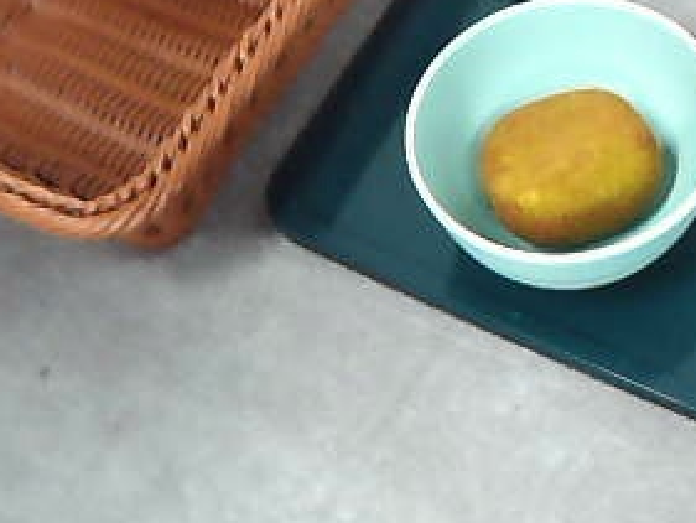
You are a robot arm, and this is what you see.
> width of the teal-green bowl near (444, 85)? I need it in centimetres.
12.2 cm.
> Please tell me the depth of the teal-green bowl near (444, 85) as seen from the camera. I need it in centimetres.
43.5 cm.
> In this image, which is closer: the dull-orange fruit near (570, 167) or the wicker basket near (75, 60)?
The dull-orange fruit.
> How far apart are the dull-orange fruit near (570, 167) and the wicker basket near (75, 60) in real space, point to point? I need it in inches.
10.0 in.
